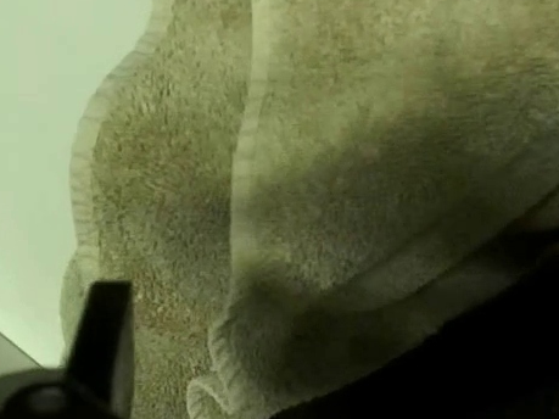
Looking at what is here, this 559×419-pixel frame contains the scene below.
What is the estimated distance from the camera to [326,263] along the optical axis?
0.893 feet

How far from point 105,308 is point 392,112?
133 mm

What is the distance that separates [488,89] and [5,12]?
19.8cm

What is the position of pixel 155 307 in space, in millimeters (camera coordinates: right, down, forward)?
(-43, 34, 303)

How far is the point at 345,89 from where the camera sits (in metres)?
0.256

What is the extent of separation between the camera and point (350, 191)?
261 mm

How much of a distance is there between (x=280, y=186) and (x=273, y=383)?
0.256ft

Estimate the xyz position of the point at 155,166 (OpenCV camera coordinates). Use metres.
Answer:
(-0.039, -0.014, 0.277)

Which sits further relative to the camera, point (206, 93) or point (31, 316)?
point (31, 316)

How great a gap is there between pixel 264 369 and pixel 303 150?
8.3 cm

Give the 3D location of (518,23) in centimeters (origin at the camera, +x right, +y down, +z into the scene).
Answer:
(6.2, -4.9, 24.2)

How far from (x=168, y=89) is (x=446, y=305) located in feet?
0.390

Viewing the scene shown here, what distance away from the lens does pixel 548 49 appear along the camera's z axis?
0.242 m

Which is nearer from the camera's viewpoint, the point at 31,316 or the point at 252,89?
the point at 252,89

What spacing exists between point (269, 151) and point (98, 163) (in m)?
0.056

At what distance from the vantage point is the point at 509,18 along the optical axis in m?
0.243

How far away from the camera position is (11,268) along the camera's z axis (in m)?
0.429

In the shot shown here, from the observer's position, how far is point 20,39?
354 millimetres

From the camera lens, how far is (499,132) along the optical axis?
25.1cm

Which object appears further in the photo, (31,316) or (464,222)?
(31,316)

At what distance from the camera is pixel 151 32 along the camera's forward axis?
0.967 feet
